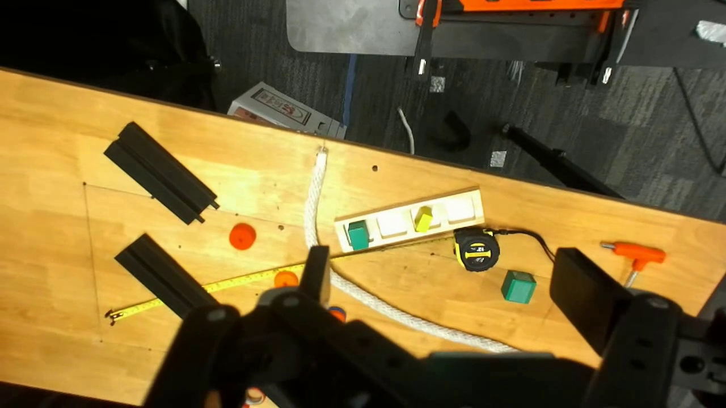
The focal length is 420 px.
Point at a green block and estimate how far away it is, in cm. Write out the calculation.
Pixel: (519, 287)
Opposite edges: (514, 302), (523, 273)
Span in the image = √((523 − 514)² + (302 − 273)²) = 30 px
True span ≈ 4.7 cm
Depth = focal length × true span / span in the image = 420 × 4.7 / 30 = 65.8 cm
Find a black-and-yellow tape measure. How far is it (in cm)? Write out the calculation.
Pixel: (476, 250)
Opposite edges: (455, 251), (499, 249)
Span in the image = √((499 − 455)² + (251 − 249)²) = 44 px
True span ≈ 6.2 cm
Depth = focal length × true span / span in the image = 420 × 6.2 / 44 = 59.2 cm
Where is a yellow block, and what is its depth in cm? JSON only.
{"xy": [423, 219], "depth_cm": 59.5}
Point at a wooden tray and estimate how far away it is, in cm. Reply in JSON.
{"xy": [393, 222], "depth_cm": 61.5}
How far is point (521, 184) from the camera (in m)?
0.585
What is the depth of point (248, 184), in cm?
61.1
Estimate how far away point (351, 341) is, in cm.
9.1
